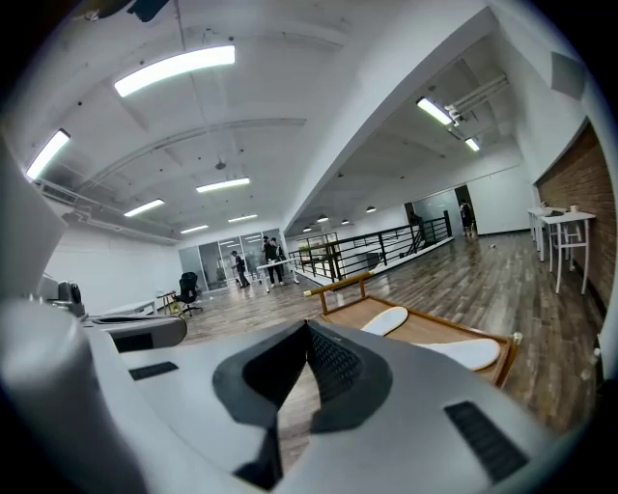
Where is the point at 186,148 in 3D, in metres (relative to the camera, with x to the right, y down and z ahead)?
(-2.559, -2.190, 2.158)

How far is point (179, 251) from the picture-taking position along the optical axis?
5.420m

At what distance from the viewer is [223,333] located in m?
1.997

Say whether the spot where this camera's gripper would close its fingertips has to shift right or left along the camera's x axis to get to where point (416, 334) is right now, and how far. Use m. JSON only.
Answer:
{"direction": "right", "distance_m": 0.347}

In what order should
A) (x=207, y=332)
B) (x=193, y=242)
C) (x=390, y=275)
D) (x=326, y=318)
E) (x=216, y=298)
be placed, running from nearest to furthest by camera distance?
(x=326, y=318) < (x=207, y=332) < (x=390, y=275) < (x=216, y=298) < (x=193, y=242)

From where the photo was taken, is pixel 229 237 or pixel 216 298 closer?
pixel 216 298

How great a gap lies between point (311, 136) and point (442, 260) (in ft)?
12.978

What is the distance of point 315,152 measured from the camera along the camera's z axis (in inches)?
92.75

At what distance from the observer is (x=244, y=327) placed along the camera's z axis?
6.897 feet

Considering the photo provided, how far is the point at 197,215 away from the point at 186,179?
2.965 m

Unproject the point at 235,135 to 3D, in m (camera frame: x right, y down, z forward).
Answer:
(-1.488, -2.372, 2.332)

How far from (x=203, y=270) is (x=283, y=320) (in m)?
5.474

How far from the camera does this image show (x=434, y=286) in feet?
6.023

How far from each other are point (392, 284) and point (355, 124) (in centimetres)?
256.7

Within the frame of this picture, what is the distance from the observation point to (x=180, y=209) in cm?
469.3

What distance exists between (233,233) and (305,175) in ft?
14.360

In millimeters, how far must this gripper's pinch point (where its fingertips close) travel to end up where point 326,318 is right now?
584

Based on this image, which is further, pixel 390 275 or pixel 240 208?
pixel 240 208

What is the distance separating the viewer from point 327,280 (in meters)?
3.578

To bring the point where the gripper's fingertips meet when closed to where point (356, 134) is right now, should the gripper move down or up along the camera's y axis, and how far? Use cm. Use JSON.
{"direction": "up", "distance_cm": 137.5}

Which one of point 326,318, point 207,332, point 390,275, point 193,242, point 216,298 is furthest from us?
point 193,242

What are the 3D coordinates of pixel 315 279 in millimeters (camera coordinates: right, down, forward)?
(200, 783, 4076)

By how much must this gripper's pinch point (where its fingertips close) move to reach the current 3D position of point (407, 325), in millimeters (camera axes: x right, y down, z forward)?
(353, 204, 311)

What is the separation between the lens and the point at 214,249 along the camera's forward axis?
5.764 m

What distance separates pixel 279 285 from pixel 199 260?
4.012 metres

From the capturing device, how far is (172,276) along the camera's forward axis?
17.270ft

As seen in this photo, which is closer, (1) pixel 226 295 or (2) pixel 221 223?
(1) pixel 226 295
